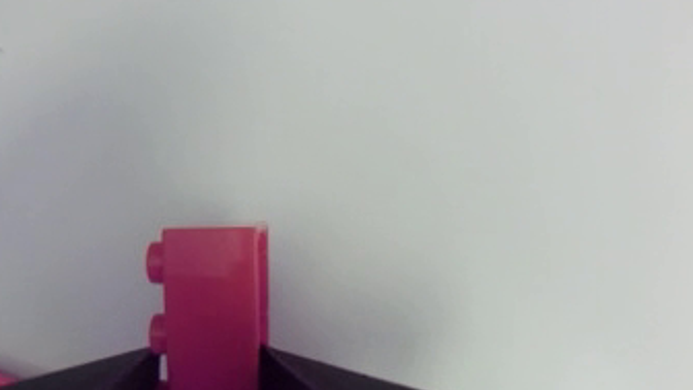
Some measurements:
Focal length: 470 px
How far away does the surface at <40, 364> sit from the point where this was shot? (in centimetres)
13.8 centimetres
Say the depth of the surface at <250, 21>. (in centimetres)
18.3 centimetres
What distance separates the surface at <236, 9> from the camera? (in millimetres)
185 millimetres
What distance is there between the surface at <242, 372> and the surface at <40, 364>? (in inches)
3.9 inches
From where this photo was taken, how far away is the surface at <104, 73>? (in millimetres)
178 millimetres
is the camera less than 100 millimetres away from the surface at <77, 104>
Nope
